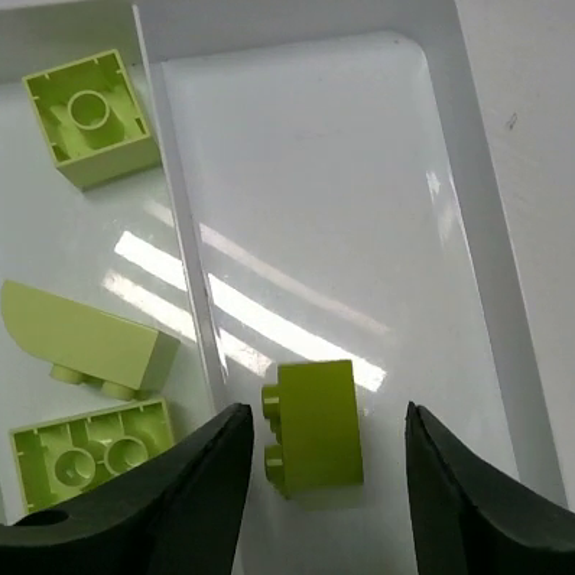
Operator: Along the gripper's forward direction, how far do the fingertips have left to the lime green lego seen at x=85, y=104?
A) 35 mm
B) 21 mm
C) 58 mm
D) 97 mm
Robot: D
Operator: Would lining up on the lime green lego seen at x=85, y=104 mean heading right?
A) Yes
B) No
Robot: B
